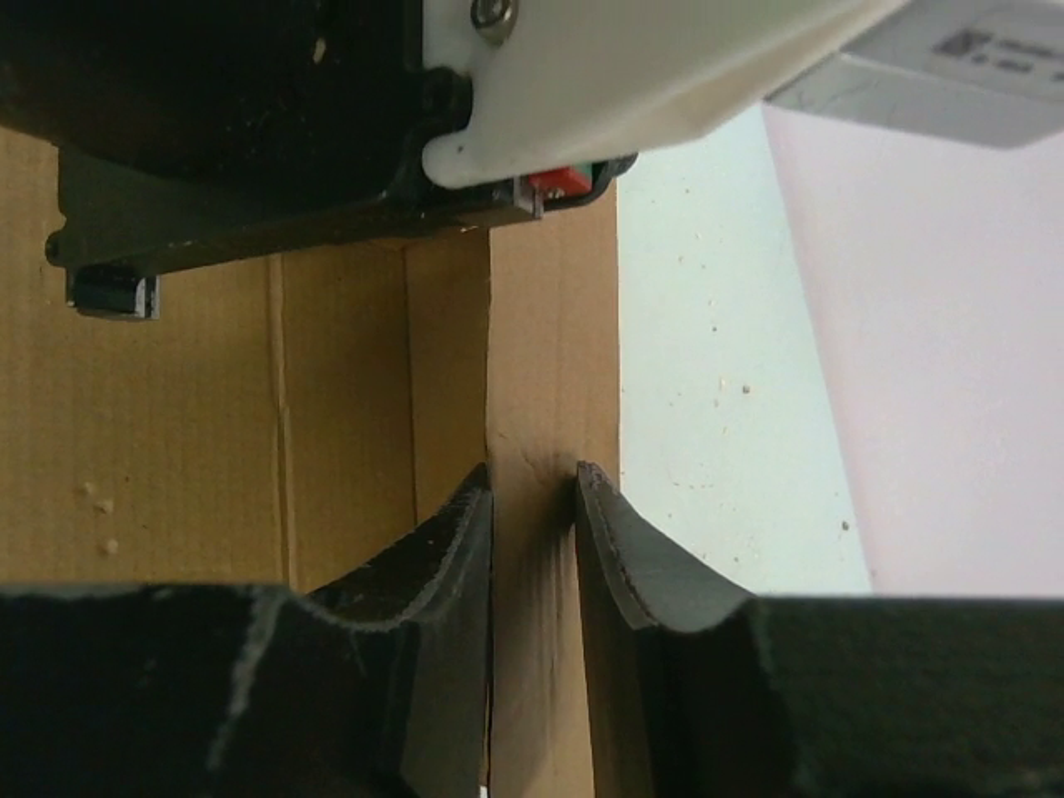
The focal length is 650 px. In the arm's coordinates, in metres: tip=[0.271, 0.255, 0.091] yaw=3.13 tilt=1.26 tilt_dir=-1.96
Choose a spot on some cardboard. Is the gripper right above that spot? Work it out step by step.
Cardboard: at (263, 433)
Where the gripper would land: (343, 492)
Offset right in the picture ≈ -0.027 m
Offset up in the picture ≈ 0.015 m
Picture right, in the arm's axes = (cos(yaw), sin(yaw)) = (cos(3.13), sin(3.13)) = (-1.000, 0.012)
Picture up, in the arm's axes = (-sin(yaw), cos(yaw)) = (-0.012, -1.000)
Move = offset right × picture right + offset up × picture up = -0.027 × (-1.000, 0.012) + 0.015 × (-0.012, -1.000) = (0.027, -0.015) m
Goal = tip + move = (0.271, 0.255) + (0.027, -0.015) = (0.298, 0.240) m
Distance to move = √(0.027² + (-0.015)²) = 0.031 m
Lined up (within 0.02 m)? 0.031 ≥ 0.02, so no
